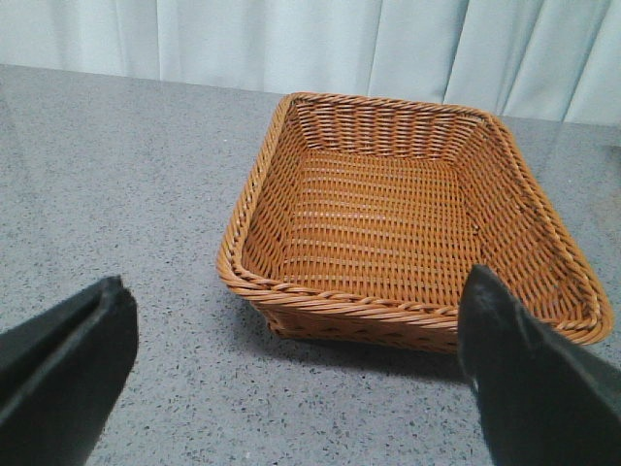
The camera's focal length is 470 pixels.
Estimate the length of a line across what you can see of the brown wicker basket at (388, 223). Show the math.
True span ≈ 24.2 cm
Edges: (235, 208), (574, 240)
Span in pixels = sqrt((574 - 235)^2 + (240 - 208)^2) = 341 px
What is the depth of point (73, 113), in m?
0.604
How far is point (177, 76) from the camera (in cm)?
71.8
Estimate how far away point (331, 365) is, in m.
0.313
